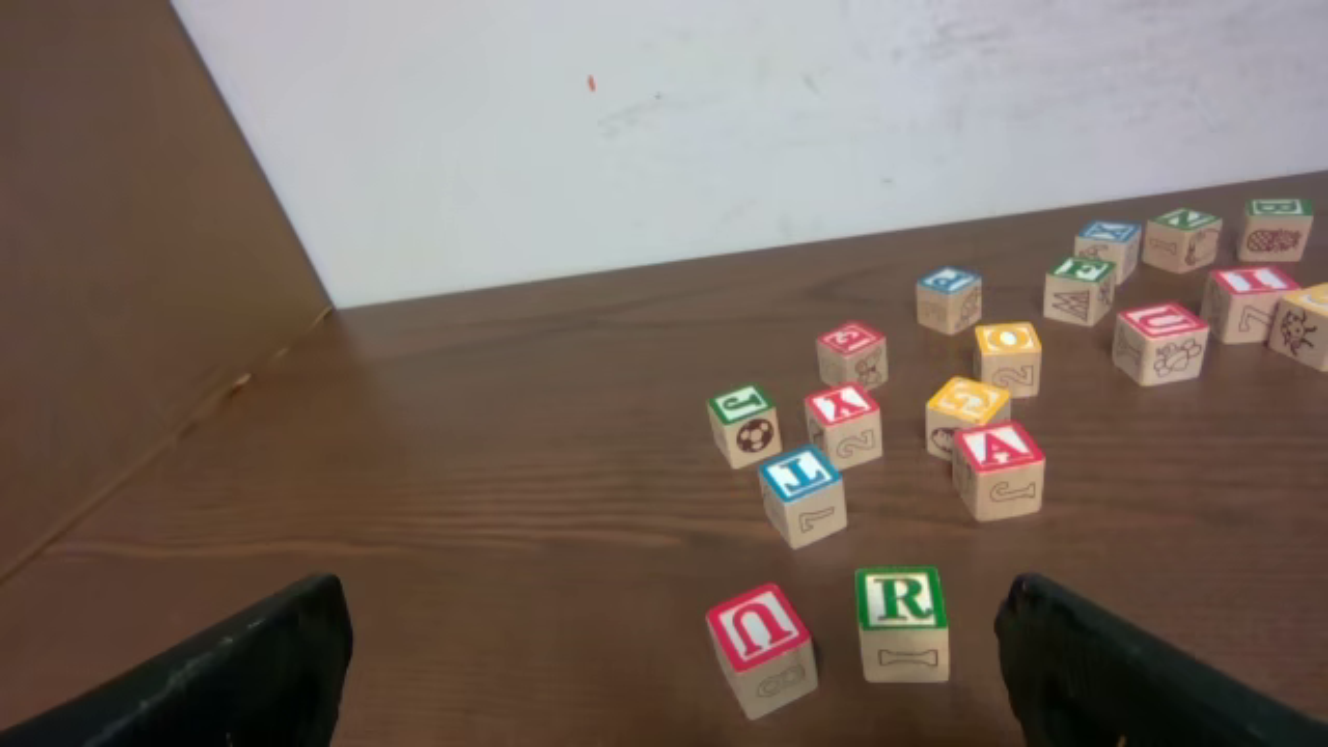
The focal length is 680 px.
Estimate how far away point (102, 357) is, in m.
0.508
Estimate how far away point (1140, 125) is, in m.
0.509
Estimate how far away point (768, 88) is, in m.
0.539
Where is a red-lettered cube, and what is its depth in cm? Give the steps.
Pixel: (758, 633)
Edge pixels: (739, 599), (790, 701)
Span in the image = √((790 - 739)² + (701 - 599)²) = 114 px
Physical span ≈ 4.0 cm
Depth = focal length · physical span / span in the image = 680 · 4.0 / 114 = 23.9 cm
